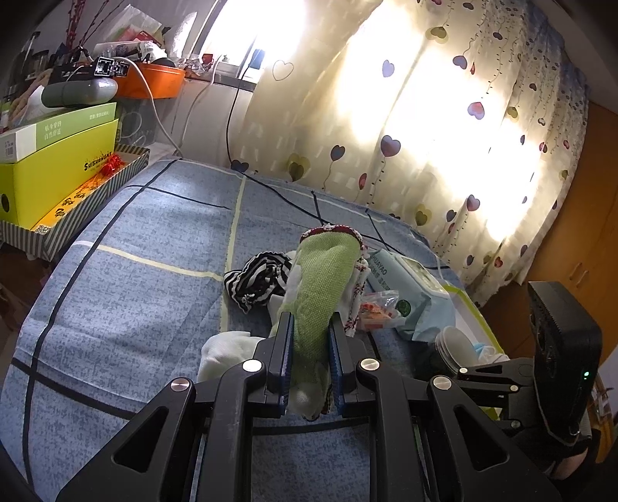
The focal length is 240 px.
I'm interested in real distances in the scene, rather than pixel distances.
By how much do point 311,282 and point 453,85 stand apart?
0.795 metres

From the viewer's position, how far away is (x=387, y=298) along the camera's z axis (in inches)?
11.13

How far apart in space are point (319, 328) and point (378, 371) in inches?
1.52

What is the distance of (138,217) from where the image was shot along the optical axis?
245 mm

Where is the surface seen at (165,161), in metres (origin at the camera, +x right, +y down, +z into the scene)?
(-0.295, -0.203, 0.403)

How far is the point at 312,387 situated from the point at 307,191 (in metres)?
0.516

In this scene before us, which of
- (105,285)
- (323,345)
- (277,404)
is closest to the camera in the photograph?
(277,404)

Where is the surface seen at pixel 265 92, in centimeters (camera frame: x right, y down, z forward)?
(-9.0, -36.5, 42.1)

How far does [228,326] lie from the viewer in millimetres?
202

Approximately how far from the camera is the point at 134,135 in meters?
0.393

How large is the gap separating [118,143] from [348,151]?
22.30 inches

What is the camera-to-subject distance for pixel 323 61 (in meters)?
0.378

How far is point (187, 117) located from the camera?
1.631ft

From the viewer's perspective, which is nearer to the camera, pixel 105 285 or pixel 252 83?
pixel 105 285

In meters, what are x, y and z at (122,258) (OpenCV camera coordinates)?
(-0.191, 0.000, 0.192)

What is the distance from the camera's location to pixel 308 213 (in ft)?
1.567

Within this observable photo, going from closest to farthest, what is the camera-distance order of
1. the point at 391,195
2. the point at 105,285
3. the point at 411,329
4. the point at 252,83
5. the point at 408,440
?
the point at 408,440, the point at 105,285, the point at 411,329, the point at 252,83, the point at 391,195

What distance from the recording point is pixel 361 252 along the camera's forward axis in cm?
14.4

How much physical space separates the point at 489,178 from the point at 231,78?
928 mm

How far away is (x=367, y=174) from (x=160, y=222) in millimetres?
574

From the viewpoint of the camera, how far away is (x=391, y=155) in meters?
0.626

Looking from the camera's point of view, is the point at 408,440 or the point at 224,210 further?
the point at 224,210
